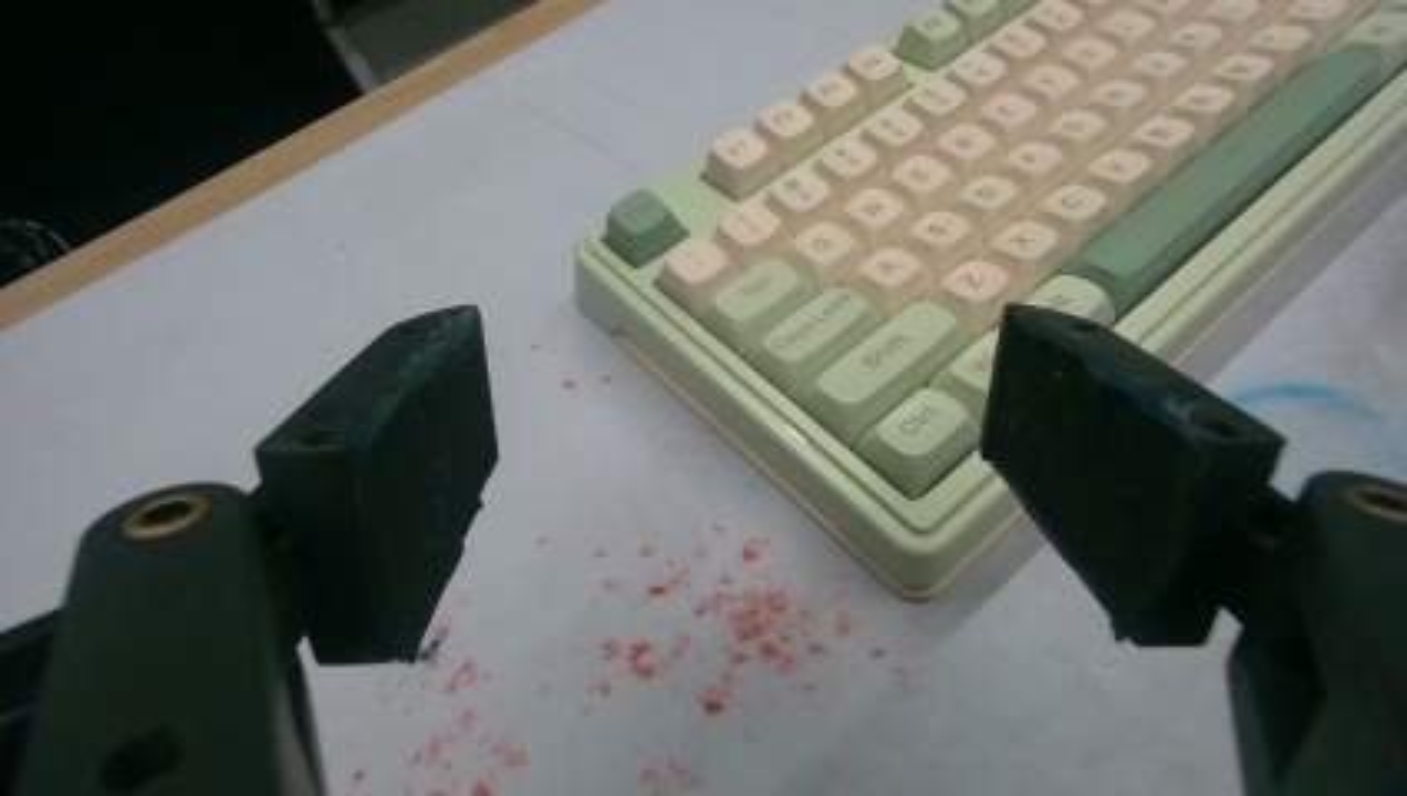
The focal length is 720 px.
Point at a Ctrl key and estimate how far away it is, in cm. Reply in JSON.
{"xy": [920, 439], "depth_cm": 15.1}
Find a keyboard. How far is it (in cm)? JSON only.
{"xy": [1086, 157], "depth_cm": 19.9}
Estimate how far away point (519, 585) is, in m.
0.182
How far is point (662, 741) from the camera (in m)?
0.151
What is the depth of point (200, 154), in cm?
141.2
